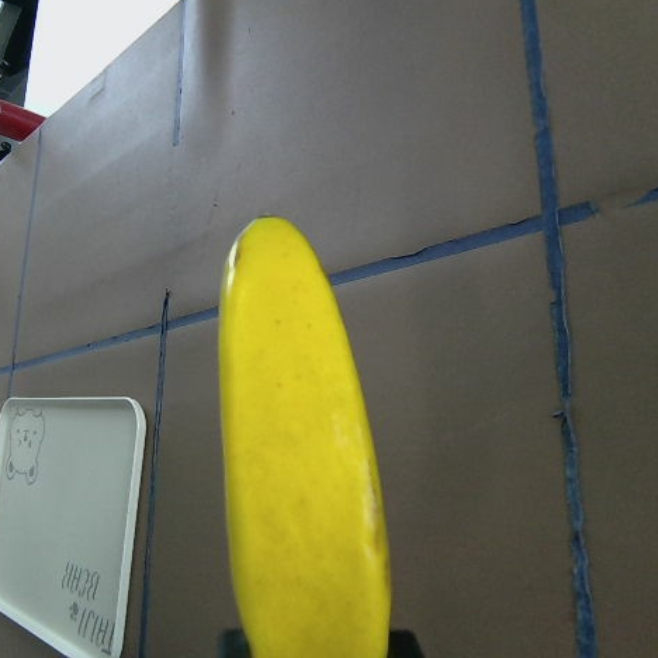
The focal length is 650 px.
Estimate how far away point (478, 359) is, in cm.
39.4
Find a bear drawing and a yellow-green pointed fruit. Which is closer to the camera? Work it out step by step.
Bear drawing: pixel (26, 429), depth ≈ 87.9 cm
Yellow-green pointed fruit: pixel (307, 532), depth ≈ 12.2 cm
Compare the depths: 12.2 < 87.9
Closer: yellow-green pointed fruit
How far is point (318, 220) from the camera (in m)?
0.523
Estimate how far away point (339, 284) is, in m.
0.493
